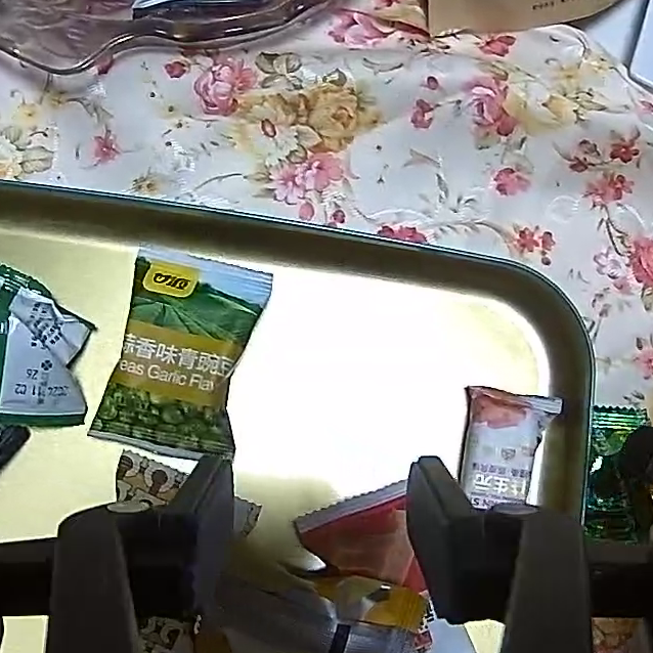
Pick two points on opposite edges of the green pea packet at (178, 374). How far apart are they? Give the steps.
True span ~ 7.5 cm
Edge pixels: (157, 454), (210, 259)
Apparent span = sqrt((210 - 157)**2 + (454 - 259)**2) = 202 px
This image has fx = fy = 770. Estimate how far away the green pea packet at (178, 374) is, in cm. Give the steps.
Distance from the camera = focal length * true span / apparent span = 770 * 7.5 / 202 = 28.6 cm
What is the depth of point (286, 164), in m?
0.30
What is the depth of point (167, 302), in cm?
27.7
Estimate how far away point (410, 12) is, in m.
0.31
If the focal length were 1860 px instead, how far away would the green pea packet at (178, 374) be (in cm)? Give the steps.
Distance from the camera = focal length * true span / apparent span = 1860 * 7.5 / 202 = 69.1 cm
